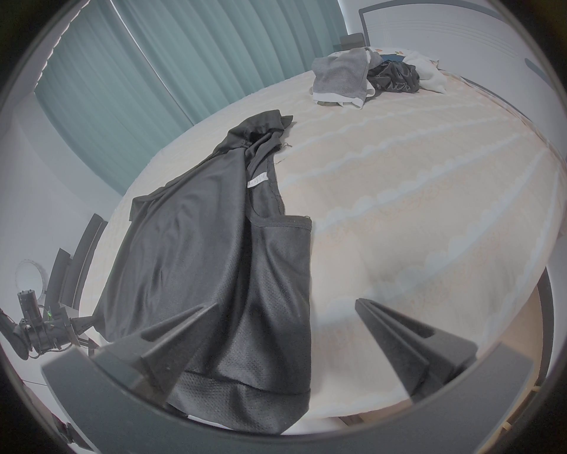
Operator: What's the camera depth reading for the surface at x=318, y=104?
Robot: 30.9 cm
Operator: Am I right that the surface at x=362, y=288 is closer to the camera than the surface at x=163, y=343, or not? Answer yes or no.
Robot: no
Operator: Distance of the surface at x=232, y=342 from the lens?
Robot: 10.1 cm
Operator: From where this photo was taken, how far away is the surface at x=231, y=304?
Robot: 11.9 cm
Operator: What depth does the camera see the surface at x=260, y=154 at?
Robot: 23.2 cm
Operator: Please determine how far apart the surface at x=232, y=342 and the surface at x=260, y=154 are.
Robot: 24.6 cm
